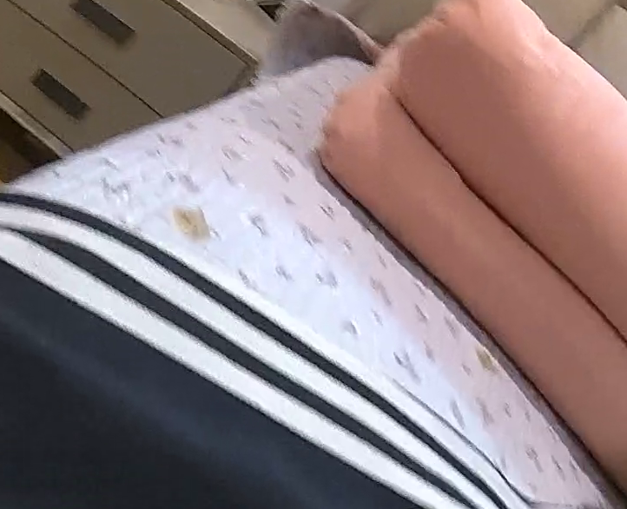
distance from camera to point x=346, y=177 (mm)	427
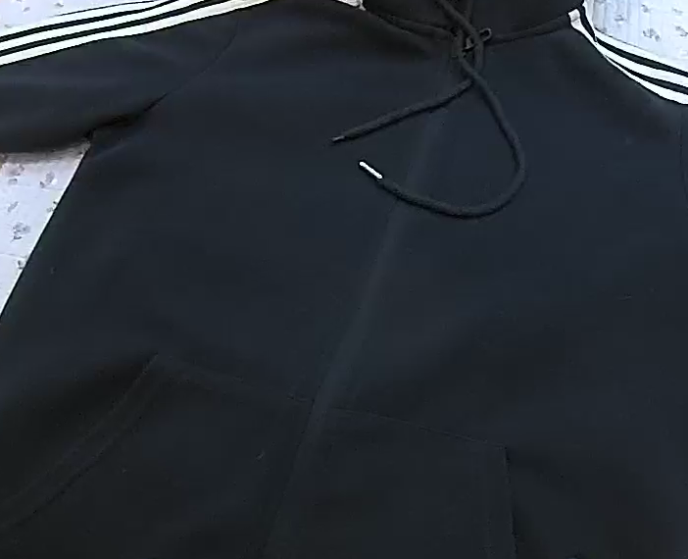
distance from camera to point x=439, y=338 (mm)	475
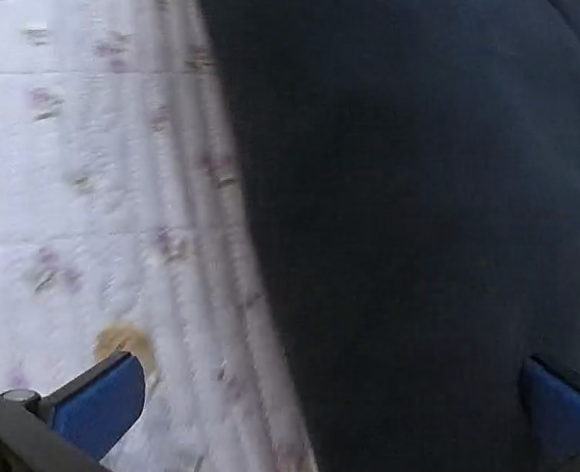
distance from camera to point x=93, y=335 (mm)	165
